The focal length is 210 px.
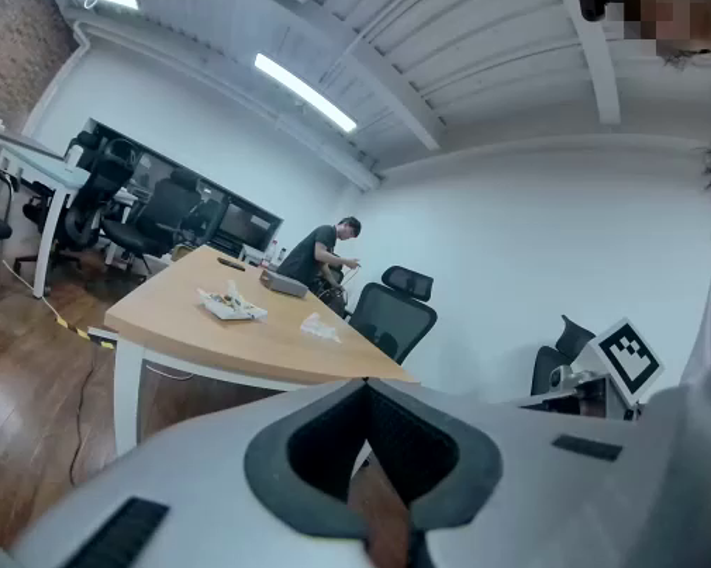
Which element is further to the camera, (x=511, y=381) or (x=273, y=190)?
(x=273, y=190)

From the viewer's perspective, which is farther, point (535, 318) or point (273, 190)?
point (273, 190)

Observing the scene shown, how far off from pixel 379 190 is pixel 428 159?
0.918 meters

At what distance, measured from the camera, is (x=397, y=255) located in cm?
219.8

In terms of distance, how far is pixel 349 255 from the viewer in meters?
2.914

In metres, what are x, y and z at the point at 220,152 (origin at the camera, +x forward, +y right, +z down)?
(2.488, -1.976, -1.896)

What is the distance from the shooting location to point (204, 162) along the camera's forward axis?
95.60 inches

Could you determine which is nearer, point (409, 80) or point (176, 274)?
point (176, 274)

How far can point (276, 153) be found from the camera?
9.445ft

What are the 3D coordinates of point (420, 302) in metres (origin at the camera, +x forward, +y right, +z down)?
(1.266, 0.396, 0.118)

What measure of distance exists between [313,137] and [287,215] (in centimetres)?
125.7

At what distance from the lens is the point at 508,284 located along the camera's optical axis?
1249 mm

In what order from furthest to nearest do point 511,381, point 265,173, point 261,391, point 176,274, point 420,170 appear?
1. point 265,173
2. point 420,170
3. point 261,391
4. point 511,381
5. point 176,274

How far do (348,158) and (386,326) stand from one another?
2565 mm

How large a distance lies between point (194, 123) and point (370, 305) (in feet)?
11.542

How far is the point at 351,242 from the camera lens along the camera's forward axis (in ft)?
9.832

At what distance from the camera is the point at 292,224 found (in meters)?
3.271

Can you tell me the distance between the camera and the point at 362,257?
266.0cm

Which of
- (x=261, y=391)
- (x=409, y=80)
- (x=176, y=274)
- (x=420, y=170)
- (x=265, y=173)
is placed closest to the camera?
(x=176, y=274)

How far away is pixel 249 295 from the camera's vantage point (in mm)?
731

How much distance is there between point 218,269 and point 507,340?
5.375ft

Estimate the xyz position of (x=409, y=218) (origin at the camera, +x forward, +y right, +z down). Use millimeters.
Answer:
(2248, 591, -726)

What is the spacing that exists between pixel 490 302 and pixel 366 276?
1424 millimetres
